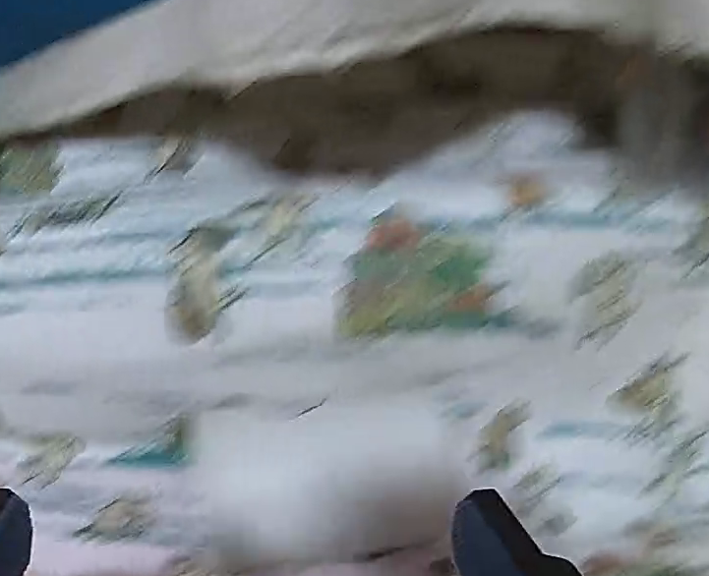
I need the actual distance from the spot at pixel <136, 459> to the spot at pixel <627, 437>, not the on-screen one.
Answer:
approx. 11.5 inches
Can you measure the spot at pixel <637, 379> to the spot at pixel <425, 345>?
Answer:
approx. 5.2 inches
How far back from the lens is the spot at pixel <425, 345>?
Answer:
approx. 11.4 inches
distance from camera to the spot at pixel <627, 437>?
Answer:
approx. 12.7 inches
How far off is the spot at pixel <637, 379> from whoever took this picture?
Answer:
approx. 12.3 inches
